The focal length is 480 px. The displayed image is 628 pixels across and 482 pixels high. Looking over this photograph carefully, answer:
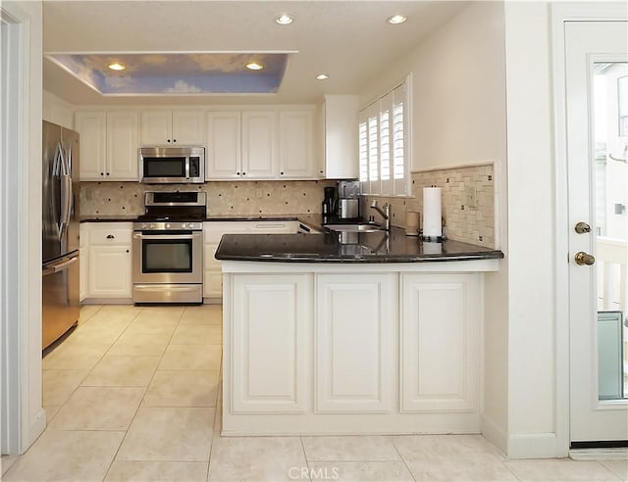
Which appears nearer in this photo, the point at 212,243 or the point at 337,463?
the point at 337,463

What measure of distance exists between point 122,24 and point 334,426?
2.56m

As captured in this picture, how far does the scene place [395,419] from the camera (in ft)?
7.77

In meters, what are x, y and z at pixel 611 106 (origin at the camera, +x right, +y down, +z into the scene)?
(1.32, -0.60, 2.15)

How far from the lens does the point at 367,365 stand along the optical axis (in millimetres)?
2350

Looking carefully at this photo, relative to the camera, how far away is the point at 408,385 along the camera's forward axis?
236 centimetres

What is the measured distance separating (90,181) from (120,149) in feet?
1.83

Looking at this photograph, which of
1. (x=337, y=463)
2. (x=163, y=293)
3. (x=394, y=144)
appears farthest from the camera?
(x=163, y=293)

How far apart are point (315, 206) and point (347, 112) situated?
140cm

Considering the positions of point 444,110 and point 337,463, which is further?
point 444,110

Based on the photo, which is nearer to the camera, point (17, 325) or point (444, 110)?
point (17, 325)

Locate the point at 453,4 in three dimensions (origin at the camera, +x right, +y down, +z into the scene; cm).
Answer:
(75, -127, 258)

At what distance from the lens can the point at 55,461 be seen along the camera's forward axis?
2100mm

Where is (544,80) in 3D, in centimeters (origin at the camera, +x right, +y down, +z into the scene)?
(102, -71, 214)

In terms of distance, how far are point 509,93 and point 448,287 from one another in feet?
3.06

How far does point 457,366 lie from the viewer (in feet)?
7.77

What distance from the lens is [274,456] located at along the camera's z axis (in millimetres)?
2146

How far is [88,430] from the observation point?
94.3 inches

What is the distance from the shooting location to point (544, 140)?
2150 millimetres

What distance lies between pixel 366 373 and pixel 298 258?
0.68m

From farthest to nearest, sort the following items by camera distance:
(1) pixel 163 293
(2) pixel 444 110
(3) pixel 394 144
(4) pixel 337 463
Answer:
(1) pixel 163 293, (3) pixel 394 144, (2) pixel 444 110, (4) pixel 337 463

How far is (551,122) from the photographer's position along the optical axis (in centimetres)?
214

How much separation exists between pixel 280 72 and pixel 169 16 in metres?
2.10
